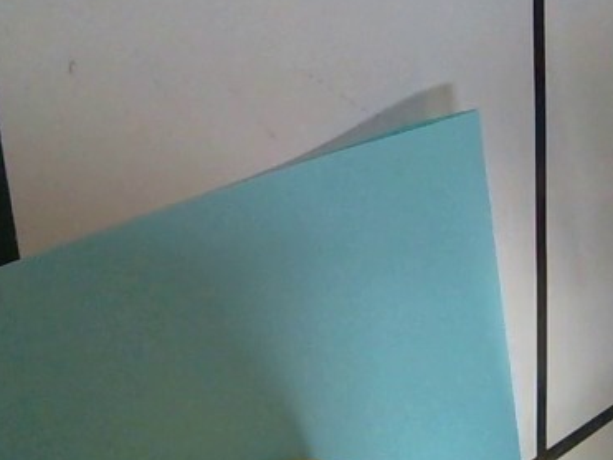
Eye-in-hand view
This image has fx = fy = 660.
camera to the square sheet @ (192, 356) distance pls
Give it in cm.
approx. 8.0 cm

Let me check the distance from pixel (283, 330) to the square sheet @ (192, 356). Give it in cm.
approx. 1.4 cm

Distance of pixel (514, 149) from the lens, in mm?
approx. 121 mm

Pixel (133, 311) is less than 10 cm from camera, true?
yes

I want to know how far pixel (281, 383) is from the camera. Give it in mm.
approx. 89 mm

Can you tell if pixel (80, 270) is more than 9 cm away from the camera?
no

